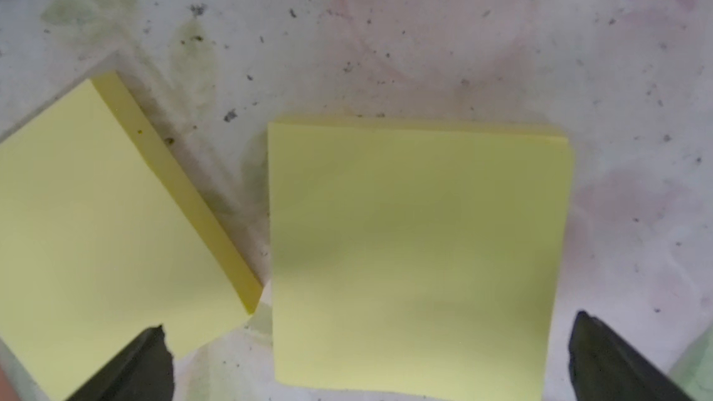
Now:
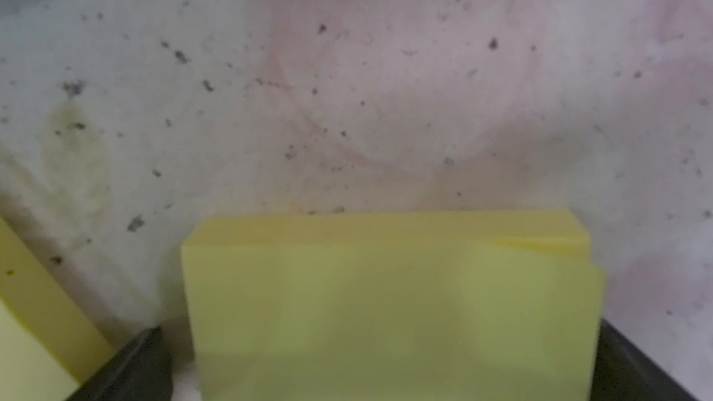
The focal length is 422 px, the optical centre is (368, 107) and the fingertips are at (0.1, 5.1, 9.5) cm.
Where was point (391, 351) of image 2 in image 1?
[415, 212]
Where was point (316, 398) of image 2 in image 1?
[359, 243]
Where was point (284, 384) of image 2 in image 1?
[336, 231]
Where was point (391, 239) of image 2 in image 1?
[419, 128]
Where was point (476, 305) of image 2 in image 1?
[480, 181]
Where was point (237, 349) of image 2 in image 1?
[302, 205]
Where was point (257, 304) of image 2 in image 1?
[320, 170]
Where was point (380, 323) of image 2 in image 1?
[408, 190]
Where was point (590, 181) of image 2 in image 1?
[573, 105]
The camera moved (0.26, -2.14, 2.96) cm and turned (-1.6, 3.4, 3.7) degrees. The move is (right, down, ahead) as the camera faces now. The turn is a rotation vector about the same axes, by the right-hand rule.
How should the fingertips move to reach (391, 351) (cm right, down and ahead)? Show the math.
In image 1: (415, 212)
Lens distortion: small
Corrected for the turn = (415, 212) rotated by (1.6, -3.4, -3.7) degrees = (396, 197)
Parallax in y = 197 − 351 = -154 px
Pixels from centre = 197 − 107 = 90 px
Depth = (focal length × move down − pixels from centre × move ahead) ÷ parallax = (422 × (-2.14) − 90 × 2.96) ÷ (-154) = (-903.08 − 266.4) ÷ (-154) = -1169.48 ÷ (-154) = 7.6 cm
Right of the camera ≈ 0.4 cm
Down from the camera ≈ 4.1 cm
From the fingertips = (right, down, depth) − fingertips = (0.4, 4.1, 7.6) − (0.1, 5.1, 9.5) = (0.3, -1.0, -1.9) cm
Would closing now pinch that exact spot? maybe
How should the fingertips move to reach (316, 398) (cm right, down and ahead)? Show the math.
In image 1: (359, 243)
Lens distortion: small
Corrected for the turn = (359, 243) rotated by (1.6, -3.4, -3.7) degrees = (342, 232)
Parallax in y = 232 − 398 = -166 px
Pixels from centre = 232 − 107 = 125 px
Depth = (focal length × move down − pixels from centre × move ahead) ÷ parallax = (422 × (-2.14) − 125 × 2.96) ÷ (-166) = (-903.08 − 370) ÷ (-166) = -1273.08 ÷ (-166) = 7.7 cm
Right of the camera ≈ -0.9 cm
Down from the camera ≈ 4.9 cm
From the fingertips = (right, down, depth) − fingertips = (-0.9, 4.9, 7.7) − (0.1, 5.1, 9.5) = (-1.0, -0.2, -1.8) cm
Would closing now pinch that exact spot? yes
